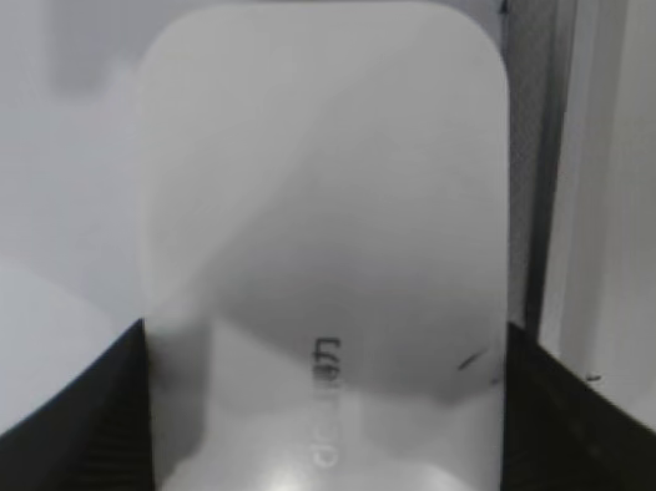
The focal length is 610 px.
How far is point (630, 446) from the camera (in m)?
0.074
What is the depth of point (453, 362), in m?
0.103
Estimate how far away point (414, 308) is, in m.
0.102
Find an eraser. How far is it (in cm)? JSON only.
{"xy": [321, 201], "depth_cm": 10.0}
